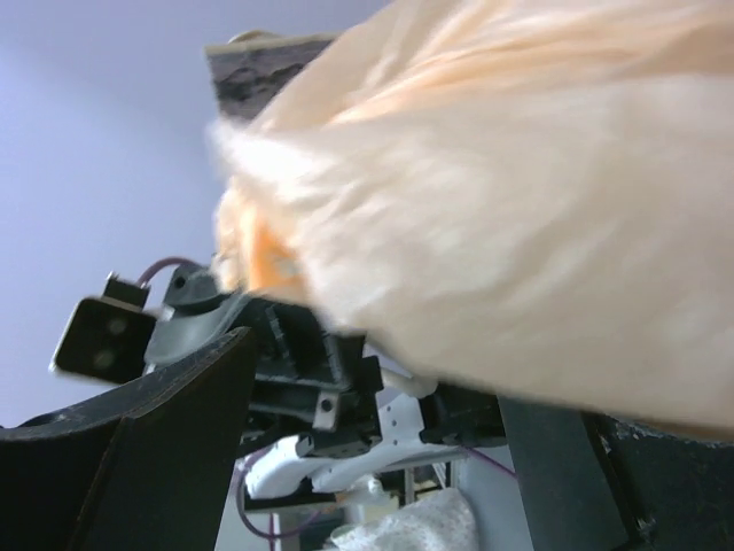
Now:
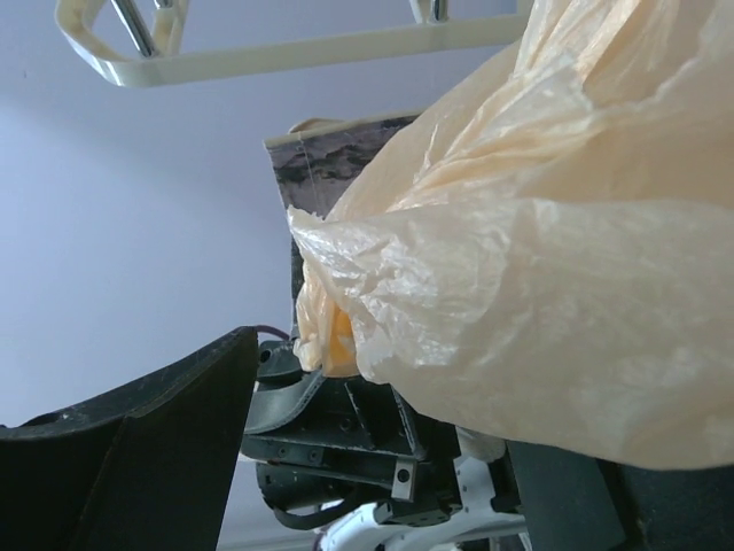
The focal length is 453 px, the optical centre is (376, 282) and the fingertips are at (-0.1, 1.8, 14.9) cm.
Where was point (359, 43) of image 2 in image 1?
out of view
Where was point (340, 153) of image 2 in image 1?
[287, 72]
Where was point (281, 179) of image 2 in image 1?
[220, 95]
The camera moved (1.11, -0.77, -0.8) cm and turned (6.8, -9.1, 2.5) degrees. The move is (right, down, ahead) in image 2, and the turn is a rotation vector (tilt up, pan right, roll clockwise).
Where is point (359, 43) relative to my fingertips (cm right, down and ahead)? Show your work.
In image 1: out of view, so can't triangulate
Depth by eye ≈ 25.2 cm
Right of the camera ≈ -0.9 cm
Down from the camera ≈ -13.5 cm
From the fingertips = (right, down, depth) − fingertips = (-0.9, -13.5, 25.2) − (-0.1, 1.8, 14.9) = (-0.8, -15.3, 10.3) cm
Would the fingertips close on that exact spot? no
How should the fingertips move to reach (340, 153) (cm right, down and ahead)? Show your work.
In image 1: (287, 72)
Lens distortion: small
Without the rotation = (287, 72) rotated by (-6.8, 9.1, -2.5) degrees = (355, 140)
Disparity in x = 355 − 340 = 15 px
Pixels from centre = 355 − 376 = -21 px
Depth = (focal length × move right − pixels from centre × move ahead) / disparity = (453 × 1.11 − (-21) × (-0.8)) / 15 = (502.83 − 16.8) / 15 = 486.03 / 15 = 32.4 cm
Right of the camera = (x − centre x) × depth / focal length = (340 − 376) × 32.4 / 453 = -2.6 cm
Down from the camera = (y − centre y) × depth / focal length = (153 − 282) × 32.4 / 453 = -9.2 cm
From the fingertips = (right, down, depth) − fingertips = (-2.6, -9.2, 32.4) − (-0.1, 1.8, 14.9) = (-2.5, -11.0, 17.5) cm
Would the fingertips close on that exact spot? no
